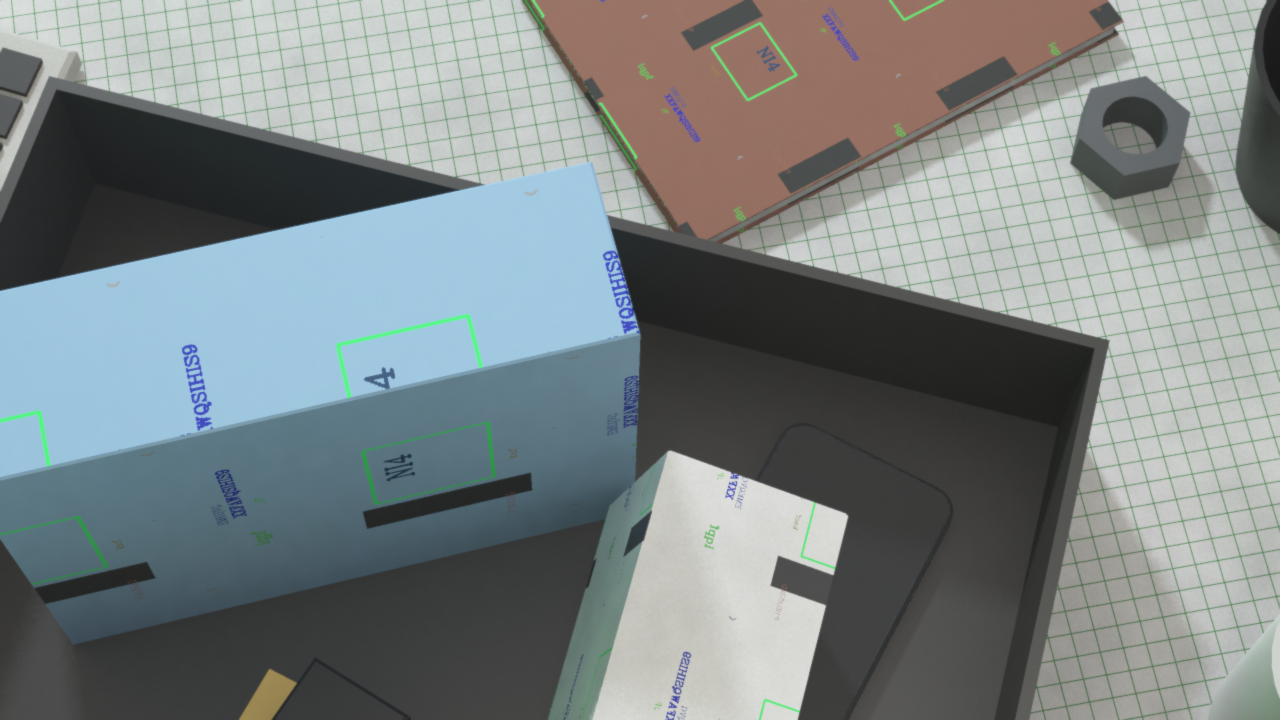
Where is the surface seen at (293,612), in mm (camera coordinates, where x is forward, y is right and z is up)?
(858, -122, -89)

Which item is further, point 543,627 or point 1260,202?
point 1260,202

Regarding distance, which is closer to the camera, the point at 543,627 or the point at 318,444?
the point at 318,444

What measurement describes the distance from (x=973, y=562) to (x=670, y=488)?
144 mm

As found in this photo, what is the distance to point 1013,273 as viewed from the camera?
0.917 meters

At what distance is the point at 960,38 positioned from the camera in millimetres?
945

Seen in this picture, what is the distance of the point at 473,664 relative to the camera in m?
0.851

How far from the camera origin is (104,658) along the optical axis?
85.0 cm

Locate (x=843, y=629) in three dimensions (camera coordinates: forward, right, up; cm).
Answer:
(85.0, 7.1, -9.4)

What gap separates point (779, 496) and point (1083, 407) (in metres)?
0.110

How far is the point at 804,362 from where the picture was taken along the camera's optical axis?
89.8 centimetres

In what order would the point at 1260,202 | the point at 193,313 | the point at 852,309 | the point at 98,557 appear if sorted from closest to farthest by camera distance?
the point at 193,313 < the point at 98,557 < the point at 852,309 < the point at 1260,202

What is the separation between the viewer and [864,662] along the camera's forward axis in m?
0.845

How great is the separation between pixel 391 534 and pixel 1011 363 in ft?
0.731

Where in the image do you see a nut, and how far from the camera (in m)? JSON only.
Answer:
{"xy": [1140, 112], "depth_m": 0.934}

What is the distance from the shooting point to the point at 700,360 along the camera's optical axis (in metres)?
0.898

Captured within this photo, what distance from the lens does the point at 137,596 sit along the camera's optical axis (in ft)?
2.702

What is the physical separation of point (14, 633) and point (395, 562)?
135 mm
